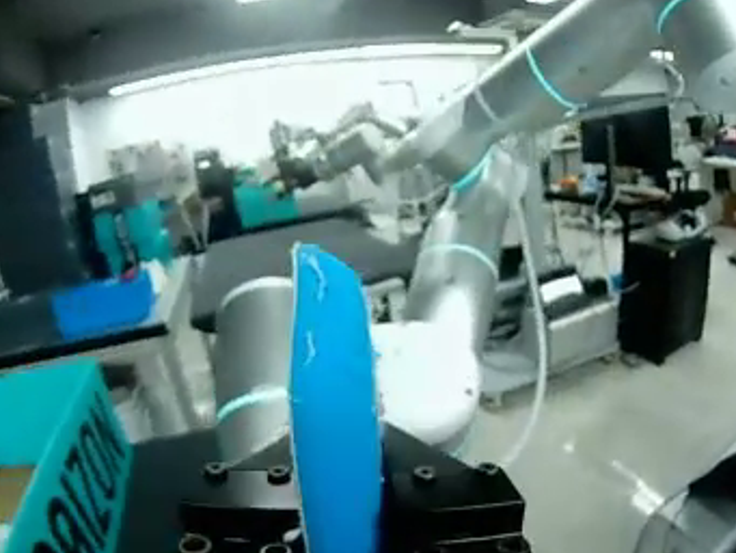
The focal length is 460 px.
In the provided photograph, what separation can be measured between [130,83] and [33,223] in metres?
3.519

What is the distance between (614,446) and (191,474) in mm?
1463

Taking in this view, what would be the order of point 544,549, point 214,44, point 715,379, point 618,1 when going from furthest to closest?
point 214,44
point 715,379
point 544,549
point 618,1

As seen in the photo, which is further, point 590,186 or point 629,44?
point 590,186

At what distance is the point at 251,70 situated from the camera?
14.293 feet

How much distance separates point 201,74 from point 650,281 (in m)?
4.445

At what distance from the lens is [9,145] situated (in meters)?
1.230

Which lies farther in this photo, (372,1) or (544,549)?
(372,1)

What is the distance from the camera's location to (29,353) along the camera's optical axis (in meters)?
1.131

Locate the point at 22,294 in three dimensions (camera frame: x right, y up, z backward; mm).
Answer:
(-1302, -78, -1366)

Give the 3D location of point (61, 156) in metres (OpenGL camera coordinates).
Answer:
(-1.170, 0.455, -1.419)

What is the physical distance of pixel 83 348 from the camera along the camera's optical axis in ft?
3.794

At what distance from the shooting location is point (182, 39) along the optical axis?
3.864 meters

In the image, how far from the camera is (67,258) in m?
1.406

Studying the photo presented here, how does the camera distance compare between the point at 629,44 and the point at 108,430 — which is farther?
the point at 108,430

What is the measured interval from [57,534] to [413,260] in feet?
4.025

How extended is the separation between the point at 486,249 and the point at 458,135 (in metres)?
0.153

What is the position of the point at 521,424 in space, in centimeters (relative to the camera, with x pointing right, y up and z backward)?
(59.5, -57.2, -163.7)

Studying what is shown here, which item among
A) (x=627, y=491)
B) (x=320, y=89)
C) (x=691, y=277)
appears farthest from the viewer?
(x=320, y=89)

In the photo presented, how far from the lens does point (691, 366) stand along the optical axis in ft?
5.629

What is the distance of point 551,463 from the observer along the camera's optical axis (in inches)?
55.00

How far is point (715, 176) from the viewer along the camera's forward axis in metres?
3.653

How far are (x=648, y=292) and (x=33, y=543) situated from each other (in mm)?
2203
